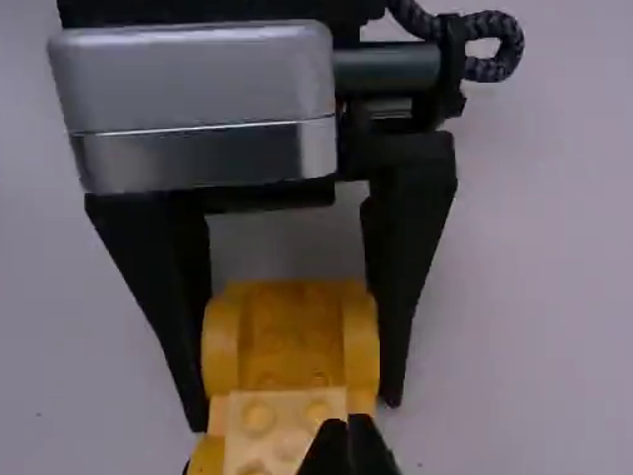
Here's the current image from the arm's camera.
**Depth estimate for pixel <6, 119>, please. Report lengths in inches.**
10.7 in.

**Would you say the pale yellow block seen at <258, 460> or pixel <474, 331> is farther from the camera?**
Pixel <474, 331>.

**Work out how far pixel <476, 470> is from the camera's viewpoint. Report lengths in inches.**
6.1 in.

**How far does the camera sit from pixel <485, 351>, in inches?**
7.1 in.

